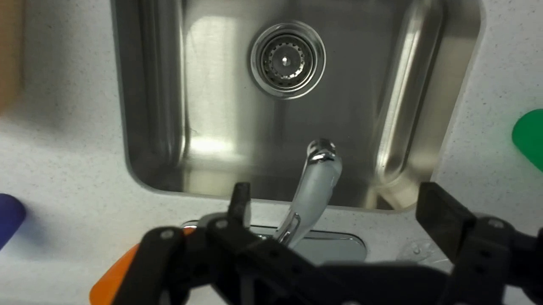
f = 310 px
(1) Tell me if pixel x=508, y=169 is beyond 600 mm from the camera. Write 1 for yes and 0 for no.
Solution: 0
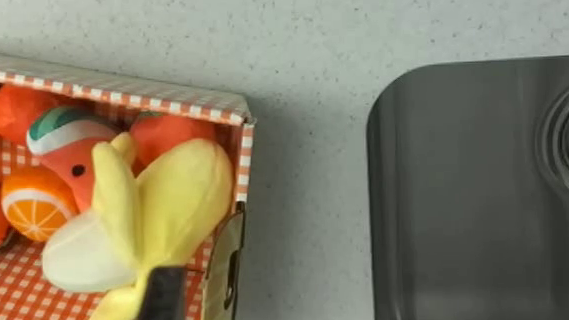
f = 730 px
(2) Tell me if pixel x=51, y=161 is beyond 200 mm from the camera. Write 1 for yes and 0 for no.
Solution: 1
